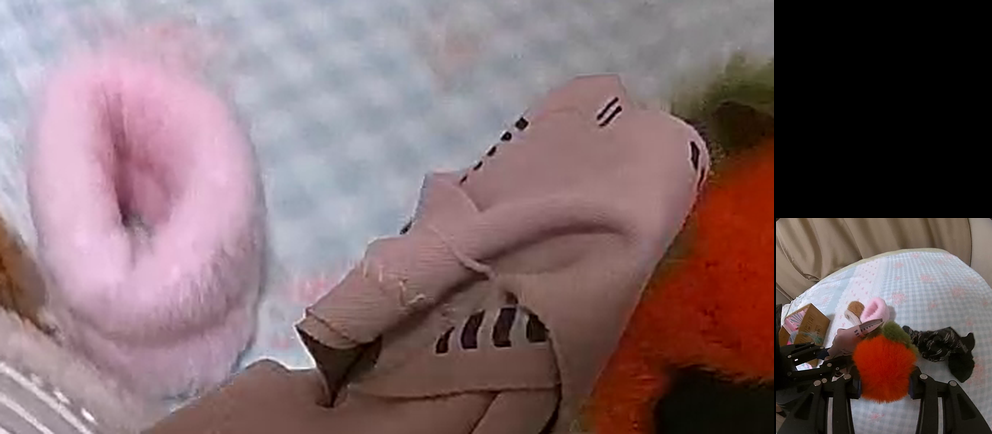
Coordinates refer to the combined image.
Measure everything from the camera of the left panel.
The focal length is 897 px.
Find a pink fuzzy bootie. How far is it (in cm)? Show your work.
Pixel: (157, 230)
Endpoints: (38, 237), (260, 202)
Span in pixels = √((260 − 38)² + (237 − 202)²) = 225 px
Real span ≈ 5.0 cm
Depth = focal length × real span ÷ span in pixels = 897 × 5.0 ÷ 225 = 19.9 cm
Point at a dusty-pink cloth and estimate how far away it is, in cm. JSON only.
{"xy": [403, 433], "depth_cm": 9.9}
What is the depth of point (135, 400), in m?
0.176
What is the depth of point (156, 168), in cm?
19.8
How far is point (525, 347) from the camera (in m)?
0.095
